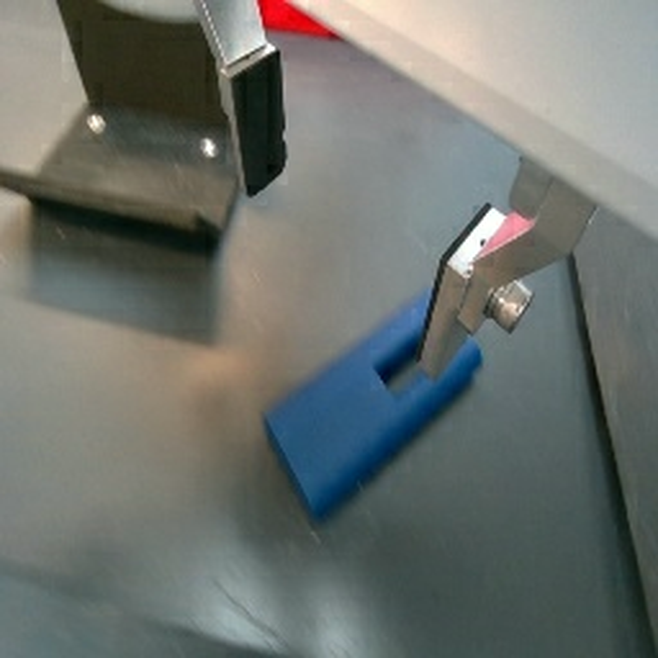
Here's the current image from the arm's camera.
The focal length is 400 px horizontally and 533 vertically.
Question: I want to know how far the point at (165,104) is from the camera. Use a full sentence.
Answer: From the lens, the point at (165,104) is about 10.5 inches away.

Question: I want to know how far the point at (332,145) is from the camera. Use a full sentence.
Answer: From the lens, the point at (332,145) is about 11.1 inches away.

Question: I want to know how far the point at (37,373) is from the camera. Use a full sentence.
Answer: From the lens, the point at (37,373) is about 7.3 inches away.

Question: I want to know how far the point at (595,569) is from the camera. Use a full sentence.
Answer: From the lens, the point at (595,569) is about 6.4 inches away.

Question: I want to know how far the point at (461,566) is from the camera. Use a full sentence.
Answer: From the lens, the point at (461,566) is about 6.3 inches away.

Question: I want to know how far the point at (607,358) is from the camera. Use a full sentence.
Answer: From the lens, the point at (607,358) is about 7.7 inches away.

